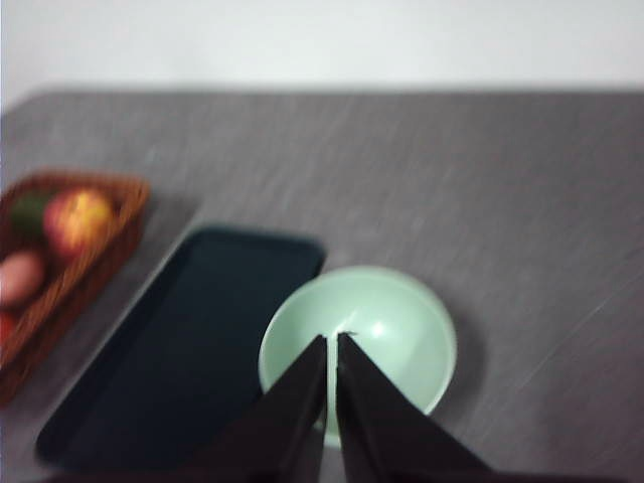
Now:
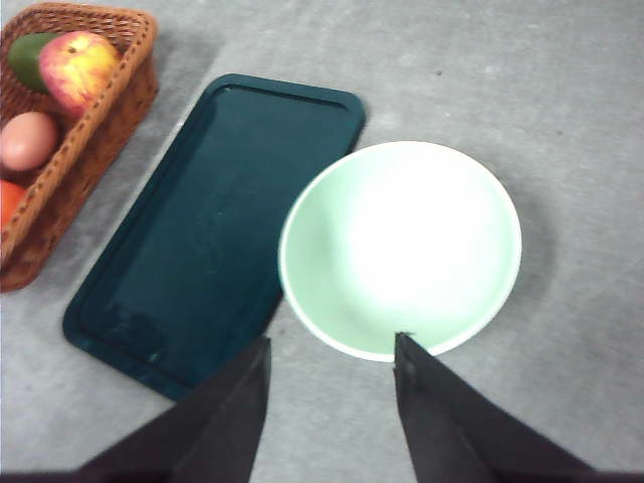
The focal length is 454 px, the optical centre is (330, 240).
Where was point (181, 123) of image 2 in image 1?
[162, 264]
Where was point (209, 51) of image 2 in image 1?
[190, 210]
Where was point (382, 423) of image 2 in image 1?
out of view
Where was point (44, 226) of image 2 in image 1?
[25, 357]
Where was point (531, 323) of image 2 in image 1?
[473, 417]
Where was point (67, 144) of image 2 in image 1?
[61, 282]
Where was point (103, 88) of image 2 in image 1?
[97, 237]
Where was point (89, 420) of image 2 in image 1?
out of view
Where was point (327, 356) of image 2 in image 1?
hidden
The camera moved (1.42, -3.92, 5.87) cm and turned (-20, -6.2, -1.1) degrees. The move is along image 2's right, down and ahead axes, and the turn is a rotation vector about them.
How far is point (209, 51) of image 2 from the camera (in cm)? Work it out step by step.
Same point in image 1: (190, 210)
Lens distortion: small
With the camera's turn undone = (190, 210) rotated by (20, 6.2, 1.1) degrees = (235, 41)
Shift in x = 235 − 209 = 26 px
Pixels from centre = 235 − 330 = -95 px
Depth = (focal length × move right − pixels from centre × move ahead) ÷ shift = (454 × 1.42 − (-95) × 5.87) ÷ 26 = (644.68 − (-557.65)) ÷ 26 = 1202.33 ÷ 26 = 46.2 cm
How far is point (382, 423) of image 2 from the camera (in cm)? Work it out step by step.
Same point in image 1: out of view, so can't triangulate
Estimated depth ≈ 27.4 cm
